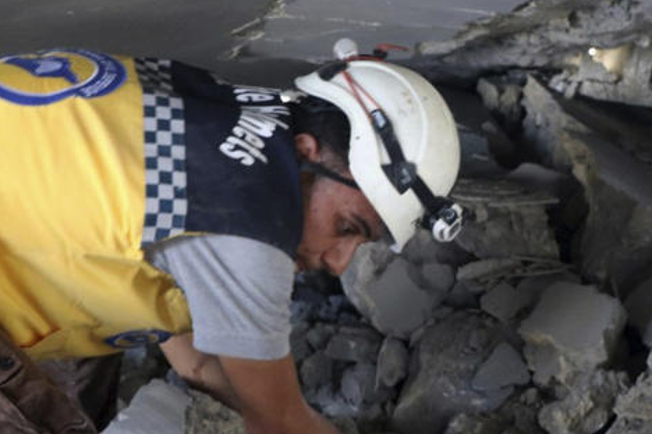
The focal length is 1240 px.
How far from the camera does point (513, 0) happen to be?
4016 mm

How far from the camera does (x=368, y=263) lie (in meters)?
4.12

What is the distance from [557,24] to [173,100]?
2043 mm

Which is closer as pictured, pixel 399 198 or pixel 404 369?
pixel 399 198

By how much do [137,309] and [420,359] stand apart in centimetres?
136

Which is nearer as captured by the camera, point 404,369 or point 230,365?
point 230,365

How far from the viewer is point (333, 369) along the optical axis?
4107 millimetres

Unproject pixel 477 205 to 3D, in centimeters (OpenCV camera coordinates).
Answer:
(50, -4, 409)

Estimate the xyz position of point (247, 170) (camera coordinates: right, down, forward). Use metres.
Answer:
(-0.16, -0.10, 2.61)

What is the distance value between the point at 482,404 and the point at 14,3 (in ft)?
5.87

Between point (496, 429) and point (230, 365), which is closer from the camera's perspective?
point (230, 365)

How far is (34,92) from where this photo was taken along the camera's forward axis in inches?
104

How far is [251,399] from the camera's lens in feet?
9.27

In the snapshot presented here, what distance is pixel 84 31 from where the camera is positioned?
12.1 feet

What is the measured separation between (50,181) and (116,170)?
0.14 metres

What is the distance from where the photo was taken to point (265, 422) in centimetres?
293

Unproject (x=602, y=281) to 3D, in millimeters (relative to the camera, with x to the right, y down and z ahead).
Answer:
(918, 215, 4051)

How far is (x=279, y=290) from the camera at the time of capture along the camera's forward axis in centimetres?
263

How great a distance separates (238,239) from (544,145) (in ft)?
7.83

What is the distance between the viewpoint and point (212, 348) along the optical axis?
266 cm

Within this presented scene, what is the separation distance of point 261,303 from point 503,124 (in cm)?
257
